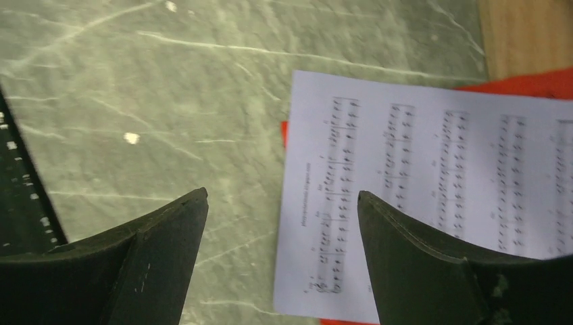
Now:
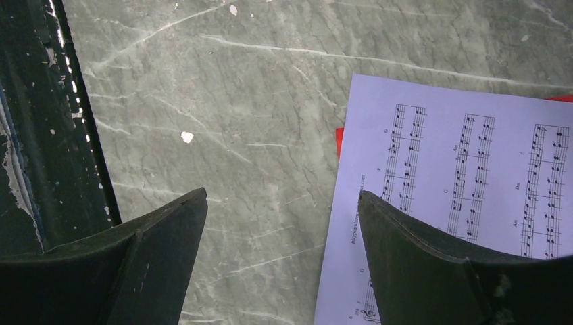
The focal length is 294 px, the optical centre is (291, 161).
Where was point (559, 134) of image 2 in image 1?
[462, 118]
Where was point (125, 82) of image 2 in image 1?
[53, 83]
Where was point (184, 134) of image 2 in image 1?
[128, 135]
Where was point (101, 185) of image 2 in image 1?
[34, 196]
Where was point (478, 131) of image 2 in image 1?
[402, 118]
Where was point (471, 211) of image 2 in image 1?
[400, 187]
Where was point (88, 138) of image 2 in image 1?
[12, 145]
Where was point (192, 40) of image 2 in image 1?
[128, 37]
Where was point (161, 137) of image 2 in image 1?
[102, 139]
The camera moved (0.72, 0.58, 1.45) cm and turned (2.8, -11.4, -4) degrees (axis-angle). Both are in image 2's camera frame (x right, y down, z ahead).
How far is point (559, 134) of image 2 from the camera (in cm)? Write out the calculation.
Match in image 1: (462, 118)
Lens distortion: small
With the camera's turn undone = (462, 118) rotated by (-2.8, 11.4, 4) degrees = (553, 143)
Shift in y = 143 - 134 = 9 px, too small to triangulate
Depth by eye ≈ 21.5 cm
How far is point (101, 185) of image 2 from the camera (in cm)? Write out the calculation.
Match in image 1: (34, 196)
Lens distortion: small
With the camera's turn undone = (34, 196) rotated by (-2.8, 11.4, 4) degrees = (120, 191)
Shift in x = 120 - 101 = 19 px
Pixels from centre = 120 - 291 = -171 px
Depth = (focal length · move right - pixels from centre · move ahead) / shift = (294 · 0.72 - (-171) · 1.45) / 19 = (211.68 - (-247.95)) / 19 = 459.63 / 19 = 24.2 cm
